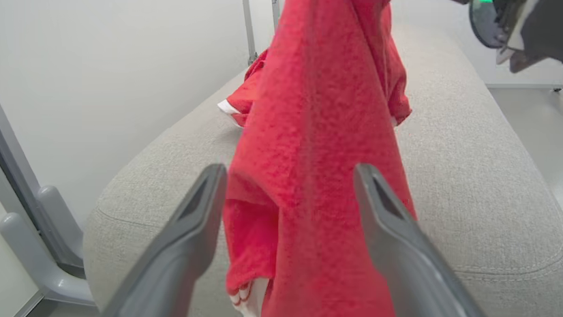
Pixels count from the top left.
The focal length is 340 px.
Along the camera's viewing axis, the spot at [500, 277] is 26.0 cm out.
From where the picture was taken, the spot at [550, 16] is about 11.0 cm away.
The spot at [37, 223] is at a depth of 62.8 cm.
From the viewpoint of this photo, the spot at [252, 4] is 135.2 cm away.
